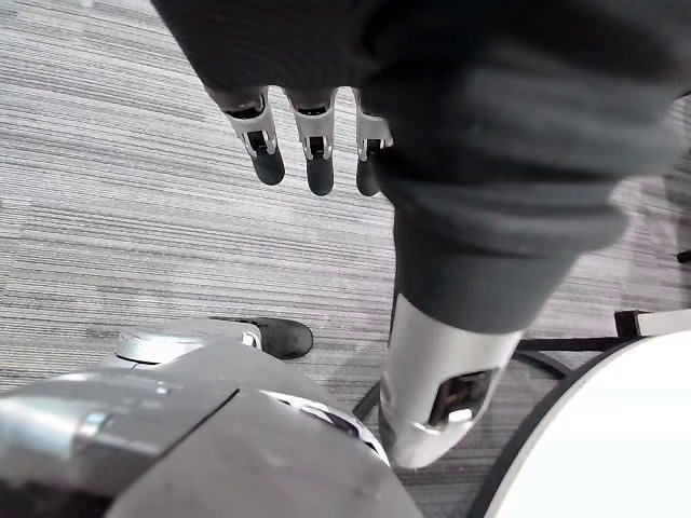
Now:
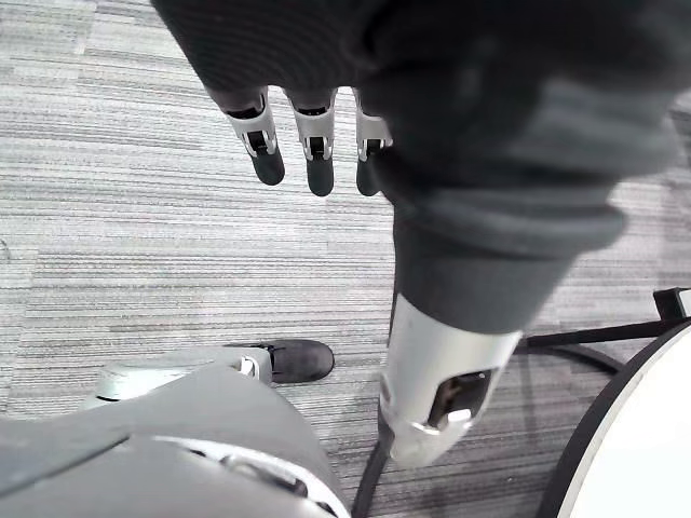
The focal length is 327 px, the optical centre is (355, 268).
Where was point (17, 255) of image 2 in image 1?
[9, 204]
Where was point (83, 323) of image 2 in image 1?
[71, 279]
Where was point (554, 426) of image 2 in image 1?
[507, 424]
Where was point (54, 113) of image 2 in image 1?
[56, 65]
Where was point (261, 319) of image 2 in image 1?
[247, 296]
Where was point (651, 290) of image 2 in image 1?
[613, 310]
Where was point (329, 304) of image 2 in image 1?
[314, 289]
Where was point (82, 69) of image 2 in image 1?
[89, 23]
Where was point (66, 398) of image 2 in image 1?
[47, 350]
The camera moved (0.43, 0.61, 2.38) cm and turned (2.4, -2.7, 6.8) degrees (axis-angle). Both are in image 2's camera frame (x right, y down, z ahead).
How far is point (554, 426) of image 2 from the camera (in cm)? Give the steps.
Match in image 1: (507, 424)
Lens distortion: small
Corrected for the turn = (507, 424) rotated by (-2.4, 2.7, -6.8) degrees = (549, 424)
Disparity in x = 549 − 554 = -5 px, too small to triangulate
Estimated depth ≈ 56.7 cm
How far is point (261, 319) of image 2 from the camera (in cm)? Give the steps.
Match in image 1: (247, 296)
Lens distortion: small
Corrected for the turn = (247, 296) rotated by (-2.4, 2.7, -6.8) degrees = (268, 321)
Disparity in x = 268 − 261 = 7 px, too small to triangulate
Estimated depth ≈ 53.0 cm
